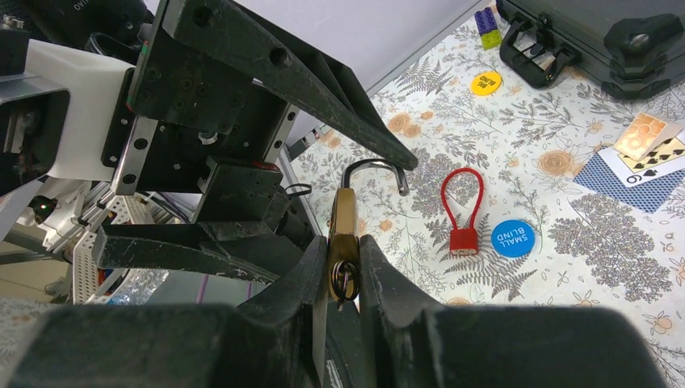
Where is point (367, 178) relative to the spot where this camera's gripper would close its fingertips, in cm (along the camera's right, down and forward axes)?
(4.0, -5.3, 47.1)

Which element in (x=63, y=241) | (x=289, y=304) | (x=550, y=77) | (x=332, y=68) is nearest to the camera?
(x=289, y=304)

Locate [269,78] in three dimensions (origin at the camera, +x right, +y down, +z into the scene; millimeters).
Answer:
(-32, -51, 148)

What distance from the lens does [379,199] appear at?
584mm

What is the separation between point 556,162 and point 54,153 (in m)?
0.511

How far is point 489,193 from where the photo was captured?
48.6 cm

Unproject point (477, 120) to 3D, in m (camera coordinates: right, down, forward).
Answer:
(0.212, -0.126, 0.561)

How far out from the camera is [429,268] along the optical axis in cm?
47.5

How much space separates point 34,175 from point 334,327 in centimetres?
42.2

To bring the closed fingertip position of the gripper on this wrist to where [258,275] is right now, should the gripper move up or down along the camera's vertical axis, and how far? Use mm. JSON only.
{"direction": "down", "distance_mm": 23}

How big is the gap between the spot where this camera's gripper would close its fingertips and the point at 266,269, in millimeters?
61

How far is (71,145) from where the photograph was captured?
0.490 feet

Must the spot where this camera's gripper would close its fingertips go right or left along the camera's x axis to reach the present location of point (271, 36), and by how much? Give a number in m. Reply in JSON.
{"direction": "left", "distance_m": 0.030}

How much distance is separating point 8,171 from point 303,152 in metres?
0.668

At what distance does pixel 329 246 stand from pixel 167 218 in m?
0.917

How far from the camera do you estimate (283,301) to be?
0.256 ft

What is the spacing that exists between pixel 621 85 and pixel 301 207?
0.510 meters

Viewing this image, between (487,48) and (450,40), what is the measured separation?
9.4 centimetres

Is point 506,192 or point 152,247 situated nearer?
point 152,247

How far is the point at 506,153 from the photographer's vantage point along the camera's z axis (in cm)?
50.3

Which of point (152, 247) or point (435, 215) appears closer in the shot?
point (152, 247)

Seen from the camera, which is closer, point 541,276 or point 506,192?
point 541,276

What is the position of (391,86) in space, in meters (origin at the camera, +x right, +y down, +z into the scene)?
(0.094, -0.229, 0.719)

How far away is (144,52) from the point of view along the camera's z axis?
0.141 meters

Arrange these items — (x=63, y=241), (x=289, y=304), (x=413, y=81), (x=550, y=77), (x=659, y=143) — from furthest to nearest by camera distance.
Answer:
(x=63, y=241), (x=413, y=81), (x=550, y=77), (x=659, y=143), (x=289, y=304)

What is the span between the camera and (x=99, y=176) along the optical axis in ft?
0.540

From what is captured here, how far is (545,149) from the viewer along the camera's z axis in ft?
1.560
